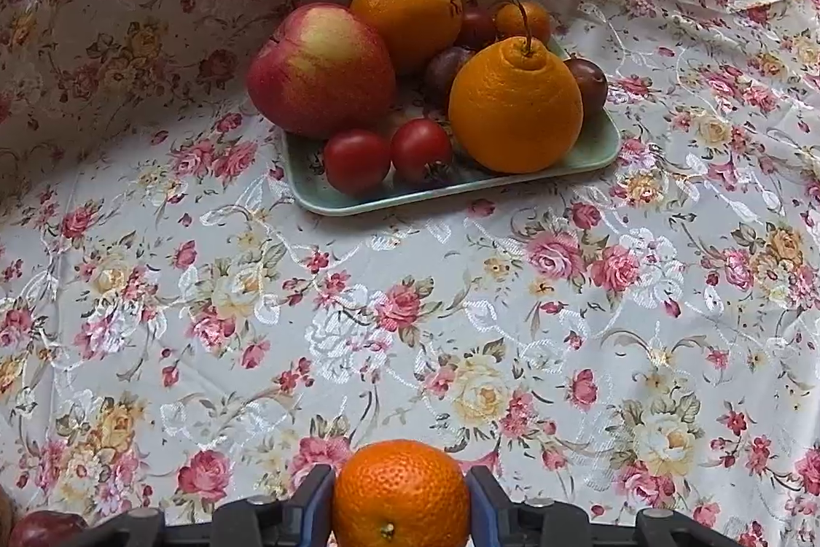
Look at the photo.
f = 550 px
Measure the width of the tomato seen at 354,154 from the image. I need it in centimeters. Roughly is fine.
My estimate is 3 cm.

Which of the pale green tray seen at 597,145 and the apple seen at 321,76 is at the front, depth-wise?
The apple is the nearer one.

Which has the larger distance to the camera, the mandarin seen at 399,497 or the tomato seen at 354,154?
Probably the tomato.

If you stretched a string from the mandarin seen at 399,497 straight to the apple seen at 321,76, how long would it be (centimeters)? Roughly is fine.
About 20 cm.

